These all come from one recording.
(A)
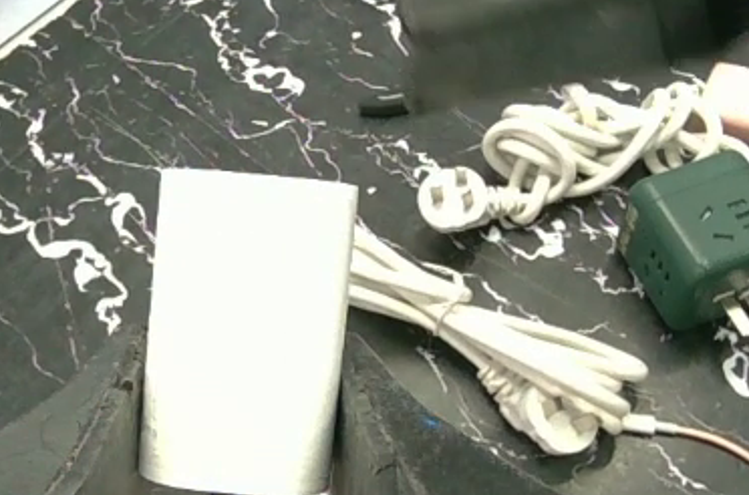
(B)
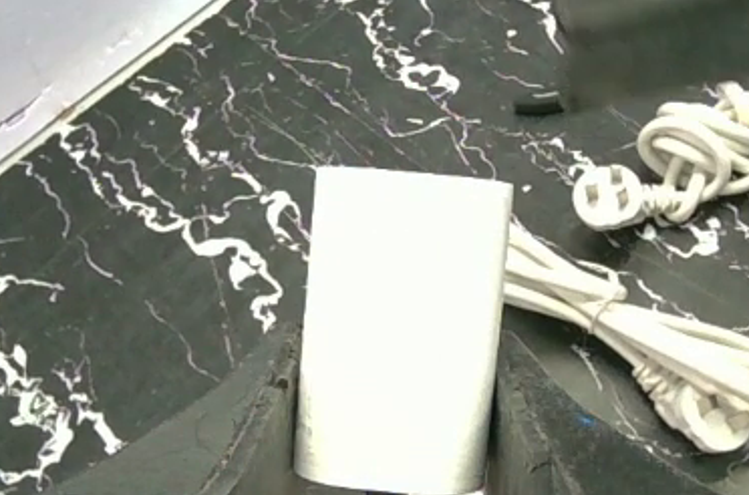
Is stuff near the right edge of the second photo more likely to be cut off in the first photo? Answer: No
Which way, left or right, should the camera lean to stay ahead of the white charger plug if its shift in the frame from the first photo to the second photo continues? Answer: Right
